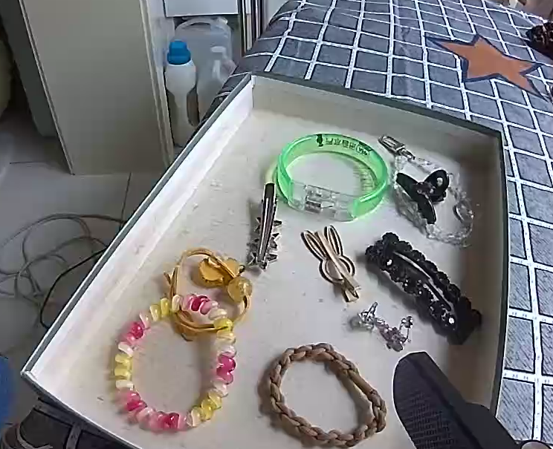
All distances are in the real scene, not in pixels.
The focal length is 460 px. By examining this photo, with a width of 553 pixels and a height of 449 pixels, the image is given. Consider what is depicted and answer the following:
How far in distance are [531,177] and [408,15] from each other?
317mm

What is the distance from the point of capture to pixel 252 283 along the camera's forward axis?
26.0 centimetres

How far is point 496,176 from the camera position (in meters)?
0.30

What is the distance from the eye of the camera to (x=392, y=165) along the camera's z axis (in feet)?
1.11

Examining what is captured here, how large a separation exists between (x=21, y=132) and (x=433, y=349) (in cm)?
136.0

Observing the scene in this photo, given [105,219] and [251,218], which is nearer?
[251,218]

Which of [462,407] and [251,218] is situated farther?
[251,218]

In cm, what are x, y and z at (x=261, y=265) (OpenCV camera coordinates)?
(-0.9, 2.4, 26.4)

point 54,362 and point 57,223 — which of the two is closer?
point 54,362

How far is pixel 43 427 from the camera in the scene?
19.8cm

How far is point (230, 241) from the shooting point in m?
0.28

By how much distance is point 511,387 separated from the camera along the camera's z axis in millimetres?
225

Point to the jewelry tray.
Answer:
(140, 206)

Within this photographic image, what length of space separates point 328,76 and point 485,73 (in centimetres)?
19.0

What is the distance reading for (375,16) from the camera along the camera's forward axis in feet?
1.76

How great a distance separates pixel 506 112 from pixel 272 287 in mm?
315

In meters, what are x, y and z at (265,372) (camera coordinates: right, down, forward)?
(-0.004, 0.075, 0.225)

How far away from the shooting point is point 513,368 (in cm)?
23.2
